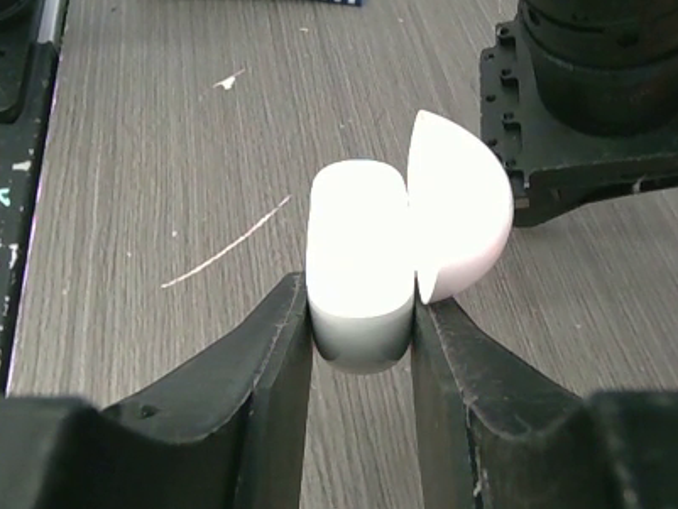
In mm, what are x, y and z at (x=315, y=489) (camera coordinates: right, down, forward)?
(-9, 90, 263)

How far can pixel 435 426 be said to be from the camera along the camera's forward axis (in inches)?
3.54

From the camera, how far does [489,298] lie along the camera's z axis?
314mm

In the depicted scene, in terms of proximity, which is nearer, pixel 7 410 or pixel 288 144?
pixel 7 410

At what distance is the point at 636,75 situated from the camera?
18.8 cm

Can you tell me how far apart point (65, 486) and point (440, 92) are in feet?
1.252

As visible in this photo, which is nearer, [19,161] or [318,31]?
[19,161]

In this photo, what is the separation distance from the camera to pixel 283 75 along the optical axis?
1.314 feet

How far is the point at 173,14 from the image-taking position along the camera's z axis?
43.2 cm

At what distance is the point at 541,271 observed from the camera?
32.4cm

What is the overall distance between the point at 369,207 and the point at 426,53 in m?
0.310

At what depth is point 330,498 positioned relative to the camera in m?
0.261

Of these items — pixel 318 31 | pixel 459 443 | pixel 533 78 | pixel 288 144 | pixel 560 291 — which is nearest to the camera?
pixel 459 443

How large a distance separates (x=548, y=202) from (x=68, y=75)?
0.287 m

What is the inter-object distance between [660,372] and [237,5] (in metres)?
0.339

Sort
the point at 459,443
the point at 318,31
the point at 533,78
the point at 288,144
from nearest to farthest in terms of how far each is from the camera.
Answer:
the point at 459,443 < the point at 533,78 < the point at 288,144 < the point at 318,31

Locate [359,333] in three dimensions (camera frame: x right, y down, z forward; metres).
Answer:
(0.004, 0.014, 0.121)

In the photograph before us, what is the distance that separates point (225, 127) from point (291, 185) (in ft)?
0.186

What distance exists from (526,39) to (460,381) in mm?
152

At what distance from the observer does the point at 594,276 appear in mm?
322

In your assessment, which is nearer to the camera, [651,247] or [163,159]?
[651,247]

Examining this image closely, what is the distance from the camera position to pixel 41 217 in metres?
0.334

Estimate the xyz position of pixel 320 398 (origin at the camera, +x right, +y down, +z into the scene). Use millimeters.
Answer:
(-8, 60, 284)
